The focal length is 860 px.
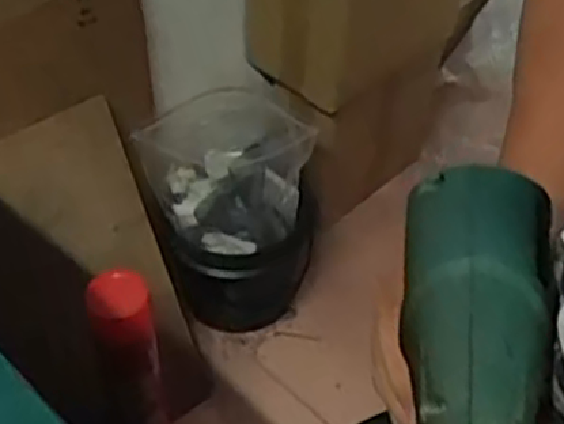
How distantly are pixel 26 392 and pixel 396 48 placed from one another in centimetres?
83.5

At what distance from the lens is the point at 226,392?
111.2cm

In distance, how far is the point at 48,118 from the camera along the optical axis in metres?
0.862

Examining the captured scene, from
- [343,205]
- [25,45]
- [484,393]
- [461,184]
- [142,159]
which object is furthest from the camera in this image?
[343,205]

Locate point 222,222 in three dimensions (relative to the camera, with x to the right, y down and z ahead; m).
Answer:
(-0.074, 0.012, 1.060)

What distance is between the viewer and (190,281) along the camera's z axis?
1066 mm

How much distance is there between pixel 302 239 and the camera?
3.507 feet

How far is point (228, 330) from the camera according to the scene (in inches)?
45.66

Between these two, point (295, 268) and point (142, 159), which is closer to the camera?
point (142, 159)

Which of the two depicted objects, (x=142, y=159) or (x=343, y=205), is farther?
(x=343, y=205)

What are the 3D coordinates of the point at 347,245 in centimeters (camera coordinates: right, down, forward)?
(9.3, 4.7, 124.1)

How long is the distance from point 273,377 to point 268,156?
31.6 cm

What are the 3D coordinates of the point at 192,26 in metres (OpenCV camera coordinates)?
(-0.107, -0.221, 1.009)

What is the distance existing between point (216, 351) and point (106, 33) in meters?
0.476

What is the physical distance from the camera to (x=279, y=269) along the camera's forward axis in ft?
3.599

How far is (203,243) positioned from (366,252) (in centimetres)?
27.6

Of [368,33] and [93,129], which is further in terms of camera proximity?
[368,33]

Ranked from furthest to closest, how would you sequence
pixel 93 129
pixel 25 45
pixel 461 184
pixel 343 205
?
pixel 343 205, pixel 93 129, pixel 25 45, pixel 461 184

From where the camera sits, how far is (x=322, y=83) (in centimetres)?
101.2

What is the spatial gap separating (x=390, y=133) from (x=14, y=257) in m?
0.584

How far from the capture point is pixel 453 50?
1.352 metres

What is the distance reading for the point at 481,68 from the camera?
1366mm

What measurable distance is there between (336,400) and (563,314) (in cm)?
92.0
